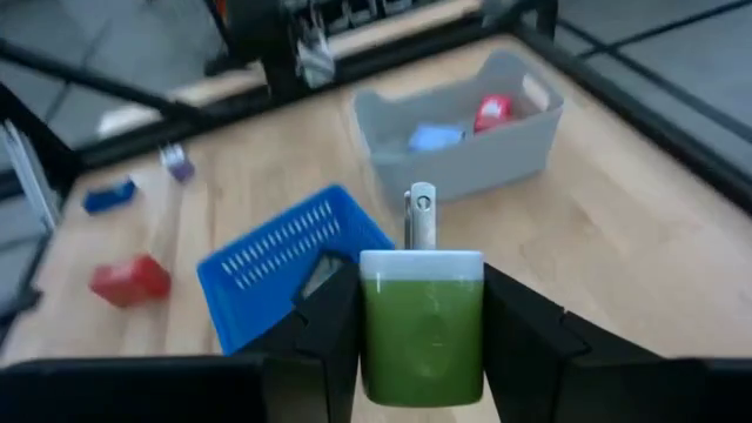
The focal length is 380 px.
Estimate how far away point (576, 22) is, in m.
2.240
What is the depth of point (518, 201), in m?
0.387
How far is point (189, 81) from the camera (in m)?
2.590
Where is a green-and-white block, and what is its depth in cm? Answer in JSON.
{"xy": [420, 323], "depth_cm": 8.4}
